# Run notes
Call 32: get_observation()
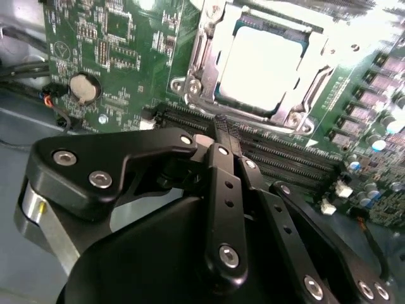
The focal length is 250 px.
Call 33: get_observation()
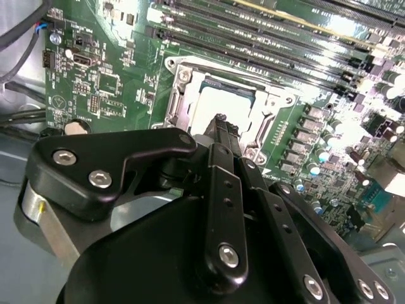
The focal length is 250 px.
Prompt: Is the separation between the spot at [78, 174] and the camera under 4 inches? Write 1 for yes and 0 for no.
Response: 1

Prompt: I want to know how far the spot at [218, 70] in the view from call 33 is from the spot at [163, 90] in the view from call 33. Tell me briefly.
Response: approx 1.8 inches

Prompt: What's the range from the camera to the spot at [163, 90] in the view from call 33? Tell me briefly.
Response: 7.8 inches.

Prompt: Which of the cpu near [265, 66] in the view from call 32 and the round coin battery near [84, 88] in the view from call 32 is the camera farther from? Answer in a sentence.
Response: I think the round coin battery.

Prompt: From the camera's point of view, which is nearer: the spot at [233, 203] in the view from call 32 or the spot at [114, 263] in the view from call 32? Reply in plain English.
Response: Should be the spot at [114, 263] in the view from call 32.

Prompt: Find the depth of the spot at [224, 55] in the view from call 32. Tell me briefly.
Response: Approximately 5.9 inches.

